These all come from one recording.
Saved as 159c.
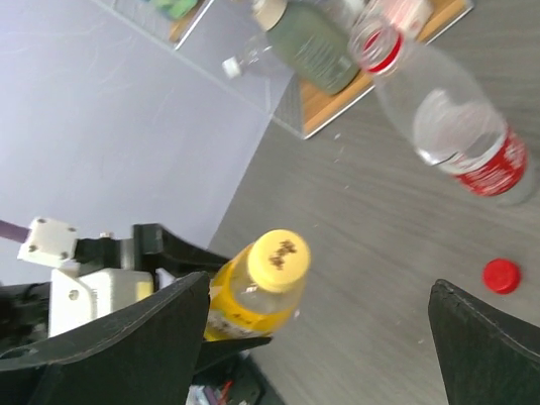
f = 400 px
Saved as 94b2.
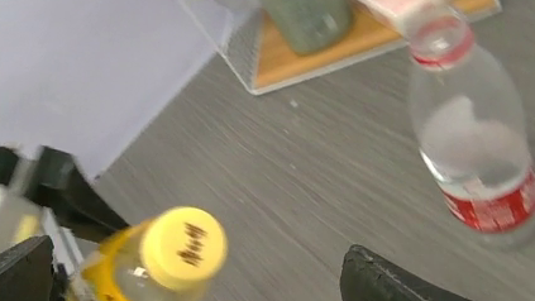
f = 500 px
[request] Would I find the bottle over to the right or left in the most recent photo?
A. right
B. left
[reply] A. right
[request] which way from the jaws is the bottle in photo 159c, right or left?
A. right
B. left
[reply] A. right
